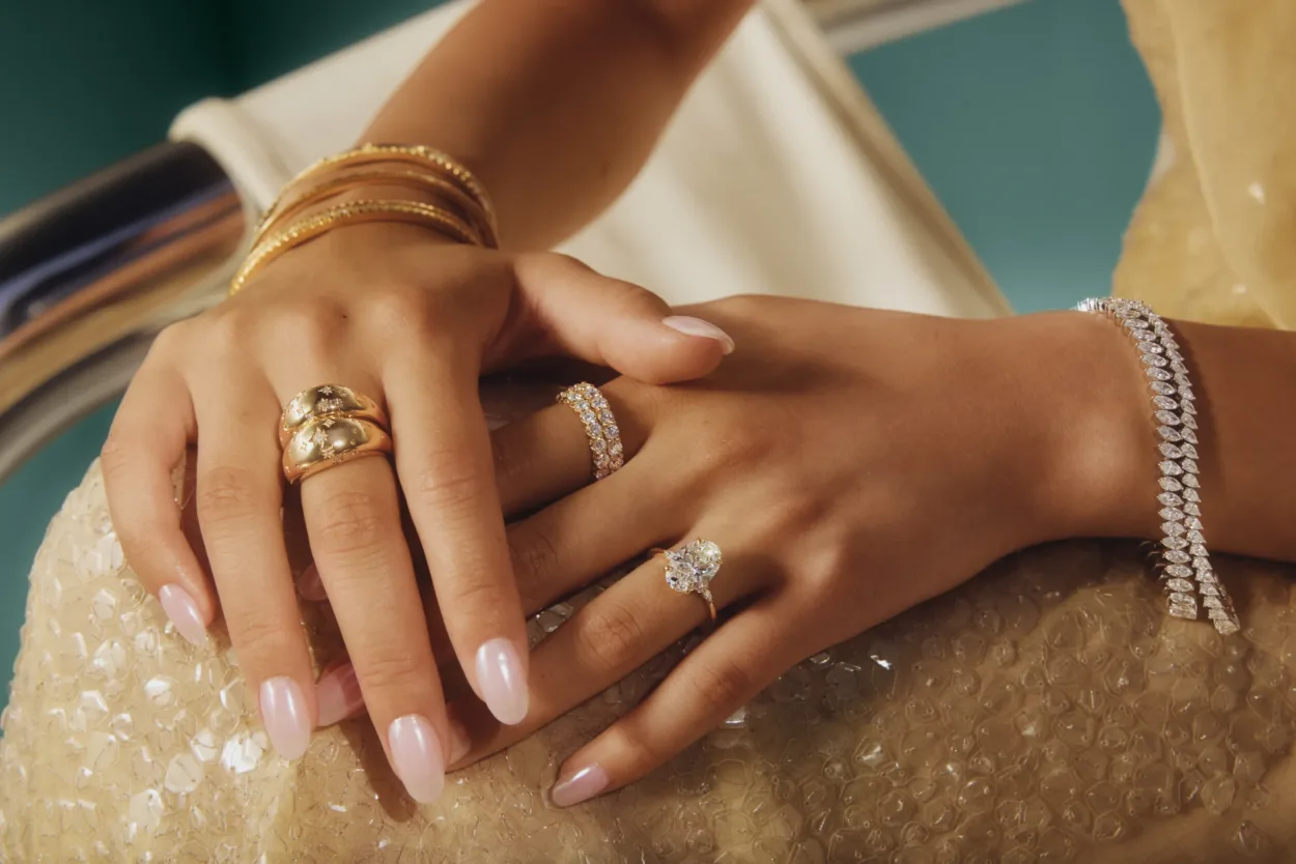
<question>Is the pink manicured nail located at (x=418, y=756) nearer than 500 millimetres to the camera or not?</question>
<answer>yes</answer>
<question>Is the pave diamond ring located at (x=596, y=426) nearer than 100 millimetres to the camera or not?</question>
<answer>no</answer>
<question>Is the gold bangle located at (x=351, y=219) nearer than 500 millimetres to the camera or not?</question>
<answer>yes</answer>
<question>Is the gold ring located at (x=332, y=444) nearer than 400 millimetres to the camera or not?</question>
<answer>yes</answer>
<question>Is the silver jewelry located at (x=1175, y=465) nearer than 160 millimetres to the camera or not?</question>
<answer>no</answer>
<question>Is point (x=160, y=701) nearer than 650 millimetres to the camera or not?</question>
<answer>yes</answer>
